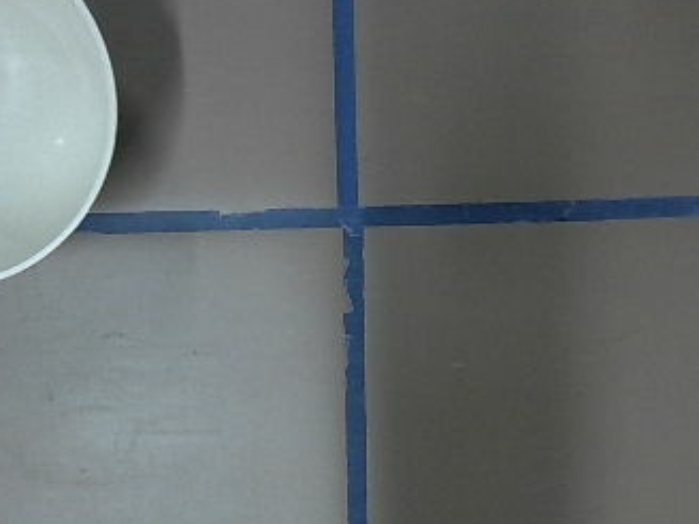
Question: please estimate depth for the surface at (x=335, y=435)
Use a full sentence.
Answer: From the lens, the surface at (x=335, y=435) is about 48.8 centimetres away.

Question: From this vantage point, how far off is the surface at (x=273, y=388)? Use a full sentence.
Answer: Looking through the camera, the surface at (x=273, y=388) is about 48.5 centimetres away.

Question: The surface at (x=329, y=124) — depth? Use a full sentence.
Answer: The surface at (x=329, y=124) has a depth from the camera of 47.4 centimetres.

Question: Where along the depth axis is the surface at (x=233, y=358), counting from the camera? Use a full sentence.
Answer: The distance between the lens and the surface at (x=233, y=358) is 48.3 centimetres.

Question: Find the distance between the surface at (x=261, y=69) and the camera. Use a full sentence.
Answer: The camera depth at the surface at (x=261, y=69) is 47.1 centimetres.

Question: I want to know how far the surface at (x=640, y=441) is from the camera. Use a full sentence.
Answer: The range from the camera to the surface at (x=640, y=441) is 49.3 centimetres.

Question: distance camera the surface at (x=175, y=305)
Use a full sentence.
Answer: Looking through the camera, the surface at (x=175, y=305) is about 48.1 centimetres away.

